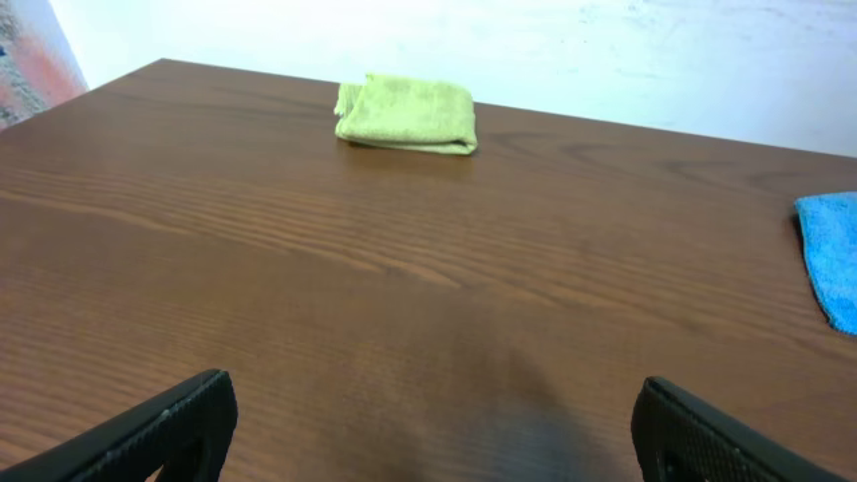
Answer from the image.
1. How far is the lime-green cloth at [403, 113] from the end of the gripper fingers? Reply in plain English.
About 417 millimetres straight-line.
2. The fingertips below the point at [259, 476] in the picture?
No.
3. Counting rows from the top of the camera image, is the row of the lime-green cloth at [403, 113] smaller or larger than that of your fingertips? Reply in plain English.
The row number is smaller for the lime-green cloth at [403, 113].
